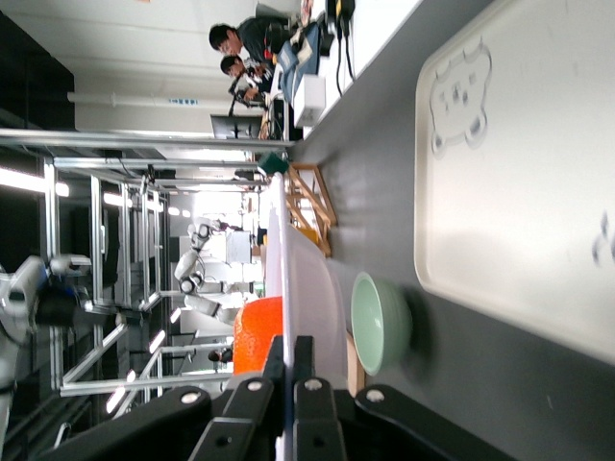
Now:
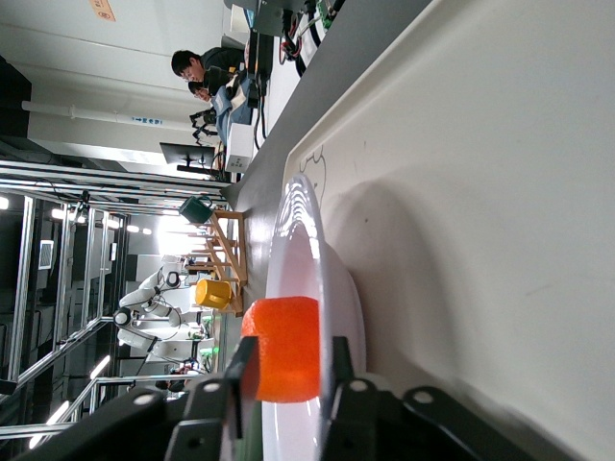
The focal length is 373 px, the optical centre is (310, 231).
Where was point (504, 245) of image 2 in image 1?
out of view
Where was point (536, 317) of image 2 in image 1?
out of view
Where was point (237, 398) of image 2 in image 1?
on the gripper
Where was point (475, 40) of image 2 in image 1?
out of view
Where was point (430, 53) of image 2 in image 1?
out of view
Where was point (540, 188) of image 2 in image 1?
out of view
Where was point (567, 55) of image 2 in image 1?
out of view
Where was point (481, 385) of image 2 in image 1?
out of view
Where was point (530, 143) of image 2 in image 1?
out of view
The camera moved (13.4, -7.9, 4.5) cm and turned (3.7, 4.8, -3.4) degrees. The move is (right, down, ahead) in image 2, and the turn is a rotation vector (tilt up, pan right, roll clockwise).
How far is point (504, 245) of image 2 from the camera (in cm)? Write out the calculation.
Match in image 1: out of view, so can't triangulate
Estimated depth ≈ 11.3 cm
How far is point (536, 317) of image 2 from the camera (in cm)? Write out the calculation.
Match in image 1: out of view, so can't triangulate
Estimated depth ≈ 9.9 cm
